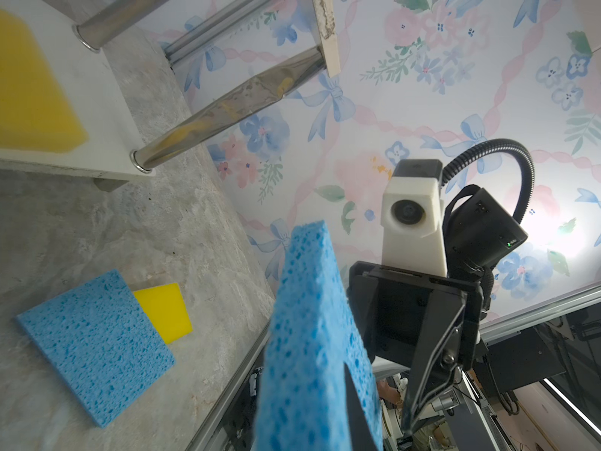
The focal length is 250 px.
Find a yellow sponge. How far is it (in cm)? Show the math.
Position in the image: (163, 312)
Endpoints: (154, 287), (181, 337)
Size in pixels = √((181 − 154)² + (337 − 287)²) = 57 px
True size ≈ 7.2 cm
Depth = focal length × true size / size in pixels = 250 × 7.2 / 57 = 31.6 cm
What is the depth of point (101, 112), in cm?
30.6
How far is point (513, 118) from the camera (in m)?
0.63
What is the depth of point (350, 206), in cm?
71.8
